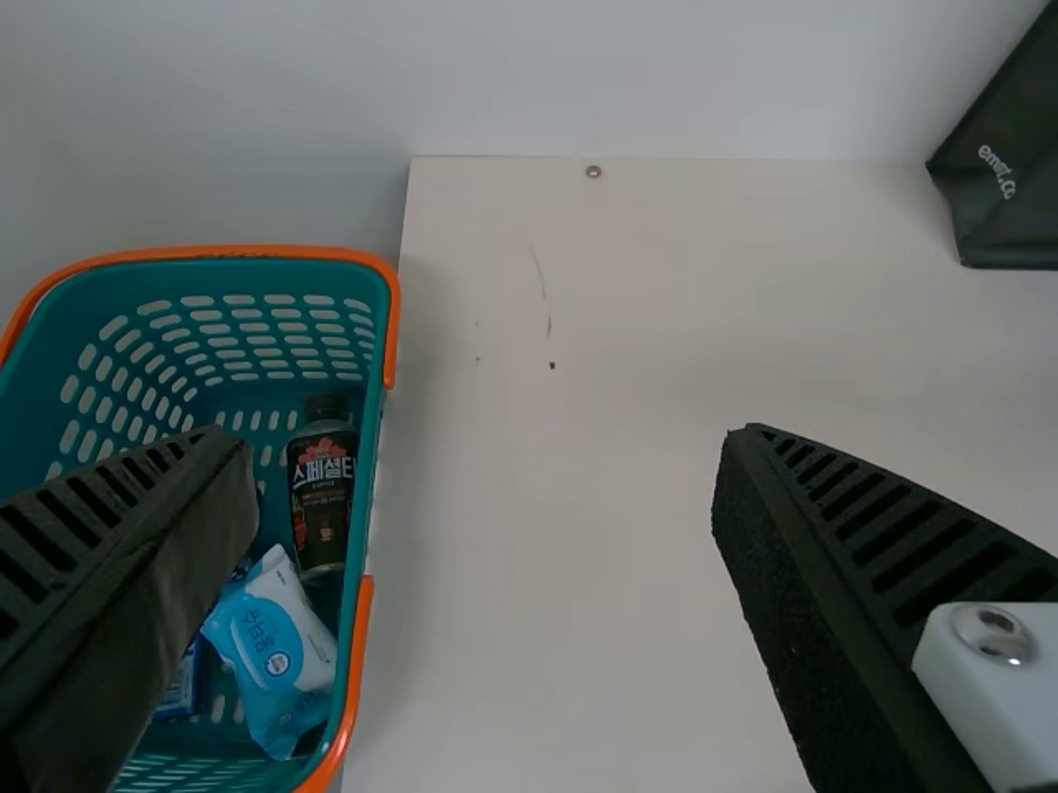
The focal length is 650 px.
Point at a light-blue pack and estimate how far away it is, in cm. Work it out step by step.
Pixel: (262, 626)
Endpoints: (236, 584), (314, 726)
Apparent size = sqrt((314 - 236)^2 + (726 - 584)^2) = 162 px
Real size: about 12.2 cm
Distance from the camera = focal length * real size / apparent size = 650 * 12.2 / 162 = 49.0 cm
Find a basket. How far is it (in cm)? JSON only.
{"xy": [134, 347], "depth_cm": 54.0}
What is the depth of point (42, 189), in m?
0.563
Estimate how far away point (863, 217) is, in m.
0.572
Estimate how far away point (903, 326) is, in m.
0.521
